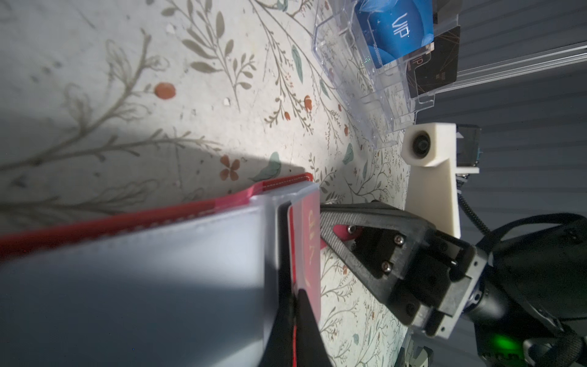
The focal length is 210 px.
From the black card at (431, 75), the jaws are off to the left as seen in the photo.
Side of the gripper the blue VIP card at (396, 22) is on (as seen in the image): right
